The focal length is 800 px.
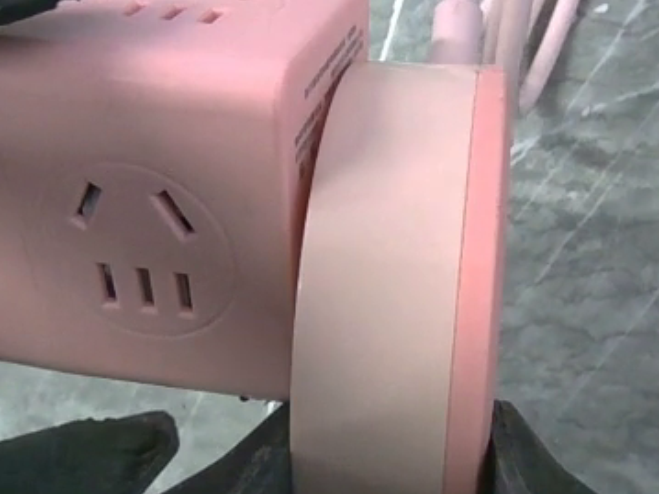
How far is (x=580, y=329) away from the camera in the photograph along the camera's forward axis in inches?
9.80

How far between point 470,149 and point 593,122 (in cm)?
16.3

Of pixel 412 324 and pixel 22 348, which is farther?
pixel 22 348

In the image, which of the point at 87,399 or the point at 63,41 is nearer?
the point at 63,41

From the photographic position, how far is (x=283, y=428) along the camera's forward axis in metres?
0.124

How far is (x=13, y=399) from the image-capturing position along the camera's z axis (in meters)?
0.373

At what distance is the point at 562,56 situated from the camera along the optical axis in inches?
10.77

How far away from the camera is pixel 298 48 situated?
0.372 ft

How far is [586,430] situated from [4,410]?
0.263m

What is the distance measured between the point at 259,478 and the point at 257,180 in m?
0.040

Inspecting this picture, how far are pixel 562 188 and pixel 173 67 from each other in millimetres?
182

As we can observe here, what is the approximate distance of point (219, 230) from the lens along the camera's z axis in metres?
0.118

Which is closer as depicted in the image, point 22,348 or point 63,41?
point 63,41

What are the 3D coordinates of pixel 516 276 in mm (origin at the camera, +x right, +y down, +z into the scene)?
(63, 10, 264)

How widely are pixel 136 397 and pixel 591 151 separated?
0.205 meters

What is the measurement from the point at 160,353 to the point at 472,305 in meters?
0.054

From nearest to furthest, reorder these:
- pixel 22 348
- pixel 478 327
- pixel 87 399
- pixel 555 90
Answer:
pixel 478 327, pixel 22 348, pixel 555 90, pixel 87 399

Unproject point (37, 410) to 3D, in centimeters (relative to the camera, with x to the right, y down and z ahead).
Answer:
(-12.7, 7.3, 36.3)

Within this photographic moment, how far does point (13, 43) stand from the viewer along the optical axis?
0.374 feet

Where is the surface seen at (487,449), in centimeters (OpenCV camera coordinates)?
(2.4, 3.1, 11.7)

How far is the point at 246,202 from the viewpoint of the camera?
0.376 ft

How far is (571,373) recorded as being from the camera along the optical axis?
24.7 cm

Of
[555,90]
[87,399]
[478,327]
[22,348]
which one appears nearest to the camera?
[478,327]
